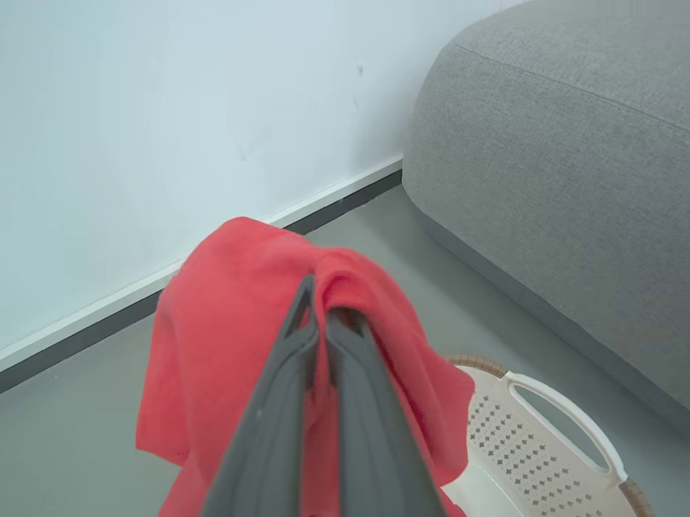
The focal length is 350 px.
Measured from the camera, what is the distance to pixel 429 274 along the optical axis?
1.905 ft

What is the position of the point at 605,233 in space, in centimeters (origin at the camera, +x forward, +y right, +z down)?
(33.9, 24.6, -2.3)

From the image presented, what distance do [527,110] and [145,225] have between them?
0.476 metres

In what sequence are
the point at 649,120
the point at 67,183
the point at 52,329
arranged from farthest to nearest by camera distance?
1. the point at 52,329
2. the point at 67,183
3. the point at 649,120

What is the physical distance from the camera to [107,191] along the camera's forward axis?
39.9cm

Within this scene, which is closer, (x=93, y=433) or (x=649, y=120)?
(x=649, y=120)

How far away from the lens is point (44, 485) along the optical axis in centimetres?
35.8

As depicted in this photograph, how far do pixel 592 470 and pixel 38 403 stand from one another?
63.9 centimetres

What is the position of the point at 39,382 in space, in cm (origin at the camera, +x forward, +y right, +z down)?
(44.2, -43.4, 17.6)

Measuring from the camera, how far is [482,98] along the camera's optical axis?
15.44 inches

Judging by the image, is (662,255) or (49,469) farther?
(49,469)

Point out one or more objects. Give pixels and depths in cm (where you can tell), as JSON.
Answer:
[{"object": "big grey seat", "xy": [614, 179], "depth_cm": 32.2}, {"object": "pale wall", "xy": [75, 129], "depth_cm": 34.2}, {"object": "red cloth", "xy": [218, 323]}]

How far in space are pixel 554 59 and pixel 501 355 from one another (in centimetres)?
35.3

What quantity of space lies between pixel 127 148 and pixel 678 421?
671 mm

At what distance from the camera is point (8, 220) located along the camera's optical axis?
1.135 feet

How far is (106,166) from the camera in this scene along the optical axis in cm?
38.3

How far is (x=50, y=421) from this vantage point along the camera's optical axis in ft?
1.338

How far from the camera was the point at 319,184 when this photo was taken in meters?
0.619
